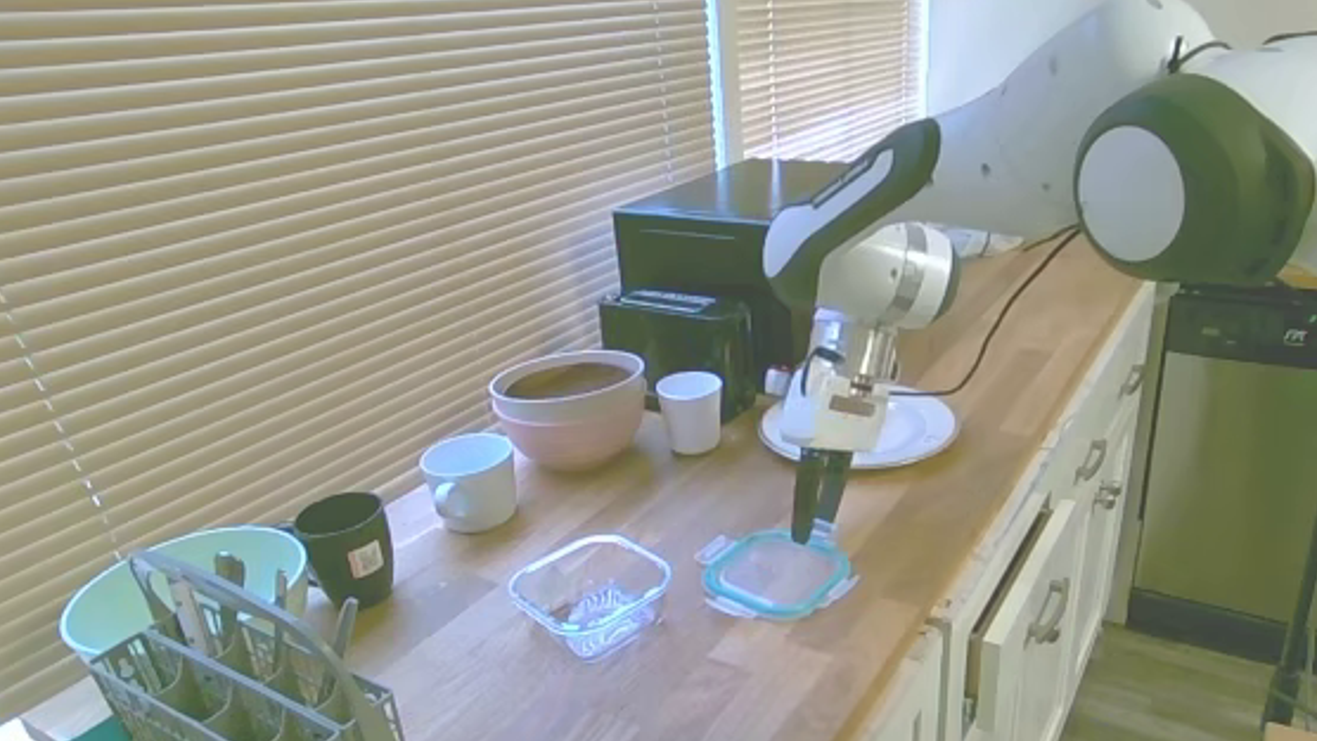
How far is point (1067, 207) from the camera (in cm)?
62.2
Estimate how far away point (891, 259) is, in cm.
82.1
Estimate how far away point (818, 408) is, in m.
0.88
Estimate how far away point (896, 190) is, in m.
0.68
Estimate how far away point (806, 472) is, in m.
0.93
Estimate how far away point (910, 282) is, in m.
0.83
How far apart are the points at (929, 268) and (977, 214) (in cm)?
16.7
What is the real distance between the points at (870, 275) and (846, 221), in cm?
9.6
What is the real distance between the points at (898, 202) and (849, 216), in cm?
5.2
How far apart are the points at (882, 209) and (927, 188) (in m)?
0.04
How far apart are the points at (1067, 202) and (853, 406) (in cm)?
37.9
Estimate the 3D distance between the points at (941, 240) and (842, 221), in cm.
14.9
